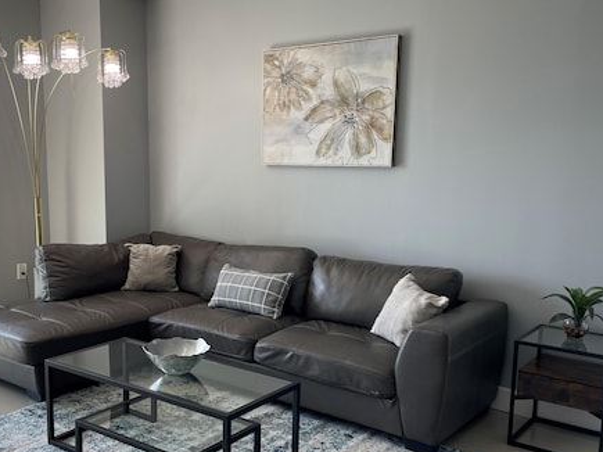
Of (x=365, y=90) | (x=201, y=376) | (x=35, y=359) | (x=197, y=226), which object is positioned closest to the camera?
(x=201, y=376)

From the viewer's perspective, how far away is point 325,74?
418 centimetres

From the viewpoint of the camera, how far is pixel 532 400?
11.1 ft

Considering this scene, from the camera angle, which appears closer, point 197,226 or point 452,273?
point 452,273

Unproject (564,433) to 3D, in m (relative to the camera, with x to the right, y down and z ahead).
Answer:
(1.36, 1.08, 3.42)

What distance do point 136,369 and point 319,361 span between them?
2.98ft

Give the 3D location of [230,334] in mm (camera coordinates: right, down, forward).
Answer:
(-400, 614, 3616)

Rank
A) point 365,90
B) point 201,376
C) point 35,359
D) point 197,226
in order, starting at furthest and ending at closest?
point 197,226 > point 365,90 > point 35,359 > point 201,376

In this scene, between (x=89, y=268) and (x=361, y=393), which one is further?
(x=89, y=268)

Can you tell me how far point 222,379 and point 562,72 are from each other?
2.31 m

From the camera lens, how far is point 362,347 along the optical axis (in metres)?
3.31

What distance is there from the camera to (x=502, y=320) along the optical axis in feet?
11.6

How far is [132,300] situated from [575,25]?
2968 mm

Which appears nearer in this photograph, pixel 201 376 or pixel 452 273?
pixel 201 376

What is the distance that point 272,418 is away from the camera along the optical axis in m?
3.42

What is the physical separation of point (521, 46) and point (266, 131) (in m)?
1.68

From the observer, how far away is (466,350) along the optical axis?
3160mm

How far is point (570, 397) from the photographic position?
3.08 metres

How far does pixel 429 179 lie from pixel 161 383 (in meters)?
2.01

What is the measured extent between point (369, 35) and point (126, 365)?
2424 millimetres

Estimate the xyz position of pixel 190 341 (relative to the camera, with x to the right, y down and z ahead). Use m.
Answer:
(-0.55, 0.57, 3.16)

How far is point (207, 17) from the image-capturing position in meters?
4.73

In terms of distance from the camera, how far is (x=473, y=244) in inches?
149
